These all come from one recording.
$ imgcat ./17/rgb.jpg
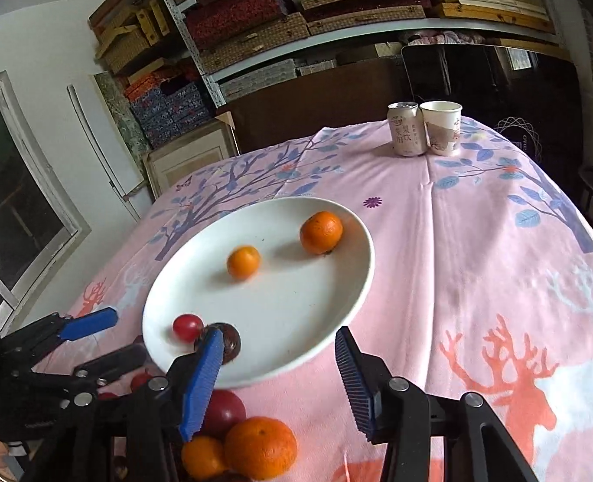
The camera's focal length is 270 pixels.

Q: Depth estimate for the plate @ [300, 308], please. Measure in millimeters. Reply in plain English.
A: Looks like 241 mm.
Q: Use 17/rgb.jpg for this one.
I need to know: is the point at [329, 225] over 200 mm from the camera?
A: yes
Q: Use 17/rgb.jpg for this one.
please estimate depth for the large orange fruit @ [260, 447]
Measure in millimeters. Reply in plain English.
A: That's 121 mm.
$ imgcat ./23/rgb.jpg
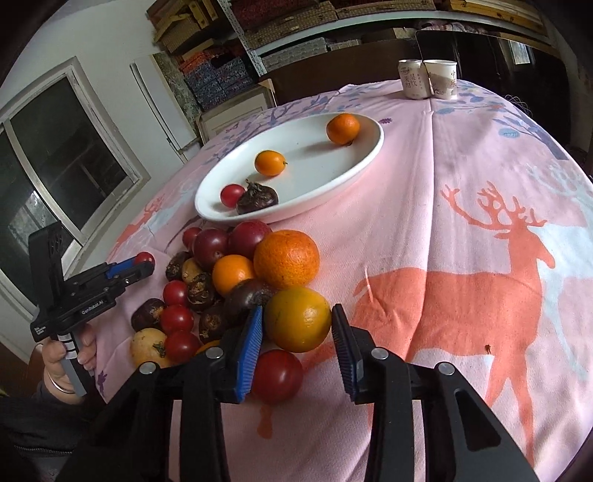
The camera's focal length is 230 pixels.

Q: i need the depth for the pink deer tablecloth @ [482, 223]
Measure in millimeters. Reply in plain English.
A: Close to 135 mm.
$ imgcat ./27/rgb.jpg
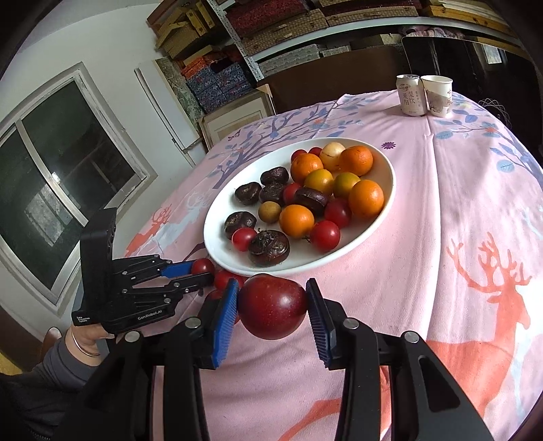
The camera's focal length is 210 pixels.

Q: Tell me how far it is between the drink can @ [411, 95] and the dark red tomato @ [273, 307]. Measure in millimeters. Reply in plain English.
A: Around 467 mm.
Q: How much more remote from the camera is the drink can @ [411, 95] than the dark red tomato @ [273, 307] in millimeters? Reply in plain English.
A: 184 mm more distance.
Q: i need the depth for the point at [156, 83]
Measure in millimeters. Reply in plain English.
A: The point at [156, 83] sits about 1089 mm away.
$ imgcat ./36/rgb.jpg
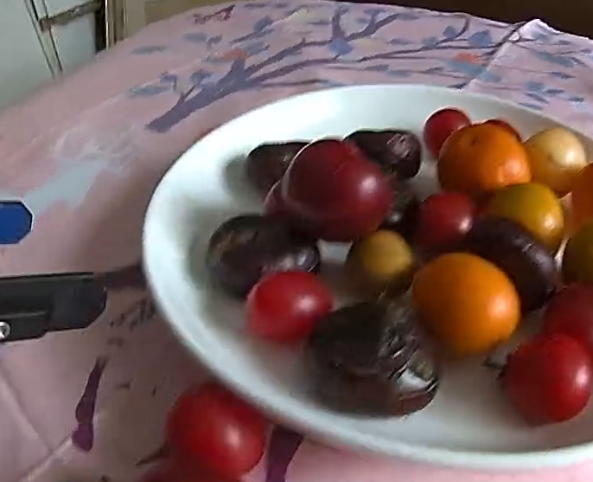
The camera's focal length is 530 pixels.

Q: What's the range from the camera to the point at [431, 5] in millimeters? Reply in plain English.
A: Its depth is about 1146 mm.
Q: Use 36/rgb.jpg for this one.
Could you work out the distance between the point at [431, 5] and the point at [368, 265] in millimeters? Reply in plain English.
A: Somewhere around 1143 mm.
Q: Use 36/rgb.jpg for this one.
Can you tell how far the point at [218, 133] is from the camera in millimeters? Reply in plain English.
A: It's about 283 mm away.
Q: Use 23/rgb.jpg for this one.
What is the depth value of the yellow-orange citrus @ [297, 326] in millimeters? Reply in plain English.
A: It's roughly 111 mm from the lens.
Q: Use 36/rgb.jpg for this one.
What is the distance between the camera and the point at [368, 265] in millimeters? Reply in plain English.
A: Estimated at 204 mm.
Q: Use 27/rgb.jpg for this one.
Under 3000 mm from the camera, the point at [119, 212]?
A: yes
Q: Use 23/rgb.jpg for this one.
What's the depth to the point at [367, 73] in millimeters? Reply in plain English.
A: About 873 mm from the camera.
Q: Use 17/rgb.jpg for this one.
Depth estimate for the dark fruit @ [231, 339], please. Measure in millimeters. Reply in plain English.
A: 208 mm from the camera.
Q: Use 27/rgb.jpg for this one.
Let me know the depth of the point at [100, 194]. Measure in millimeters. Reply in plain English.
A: That's 1191 mm.
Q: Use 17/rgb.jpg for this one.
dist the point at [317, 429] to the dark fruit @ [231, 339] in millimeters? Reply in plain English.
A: About 103 mm, straight-line.
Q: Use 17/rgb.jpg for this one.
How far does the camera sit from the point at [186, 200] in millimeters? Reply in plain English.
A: About 600 mm from the camera.
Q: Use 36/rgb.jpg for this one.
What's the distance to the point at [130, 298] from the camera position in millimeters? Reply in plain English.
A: About 236 mm.
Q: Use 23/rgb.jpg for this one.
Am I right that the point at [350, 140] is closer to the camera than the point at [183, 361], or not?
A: no
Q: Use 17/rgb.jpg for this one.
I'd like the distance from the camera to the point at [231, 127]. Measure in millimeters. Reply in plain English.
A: The point at [231, 127] sits about 1221 mm away.
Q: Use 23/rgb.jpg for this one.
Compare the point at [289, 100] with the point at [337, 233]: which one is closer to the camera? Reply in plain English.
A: Should be the point at [337, 233].
